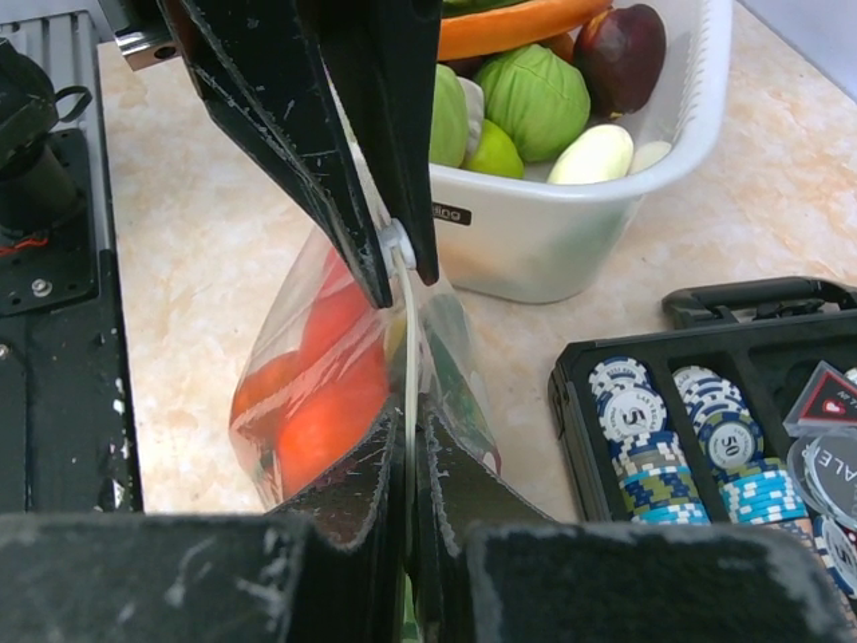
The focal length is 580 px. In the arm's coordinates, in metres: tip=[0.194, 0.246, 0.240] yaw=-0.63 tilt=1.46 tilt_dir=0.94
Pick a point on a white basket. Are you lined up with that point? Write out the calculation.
White basket: pixel (533, 237)
Spot straight below the gripper: (409, 577)
Gap right in the picture ~ 0.072 m
Gap up in the picture ~ 0.173 m
Picture right, in the arm's axes = (cos(yaw), sin(yaw)) = (cos(-0.63), sin(-0.63)) = (0.808, -0.589)
Picture up, in the arm's axes = (-sin(yaw), cos(yaw)) = (0.589, 0.808)
Move = gap right * picture right + gap up * picture up = 0.072 * (0.808, -0.589) + 0.173 * (0.589, 0.808) = (0.160, 0.097) m
New position = tip + move = (0.194, 0.246) + (0.160, 0.097) = (0.354, 0.343) m
Length of the move = sqrt(0.160**2 + 0.097**2) = 0.187 m
Lined up (within 0.02 m)? 0.187 >= 0.02, so no
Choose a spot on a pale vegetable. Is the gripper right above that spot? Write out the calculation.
Pale vegetable: pixel (596, 157)
Spot straight below the gripper: (409, 577)
Gap right in the picture ~ 0.140 m
Gap up in the picture ~ 0.292 m
Picture right, in the arm's axes = (cos(yaw), sin(yaw)) = (cos(-0.63), sin(-0.63)) = (0.808, -0.589)
Picture up, in the arm's axes = (-sin(yaw), cos(yaw)) = (0.589, 0.808)
Move = gap right * picture right + gap up * picture up = 0.140 * (0.808, -0.589) + 0.292 * (0.589, 0.808) = (0.285, 0.153) m
New position = tip + move = (0.194, 0.246) + (0.285, 0.153) = (0.479, 0.399) m
Length of the move = sqrt(0.285**2 + 0.153**2) = 0.323 m
Lined up (within 0.02 m)? 0.323 >= 0.02, so no
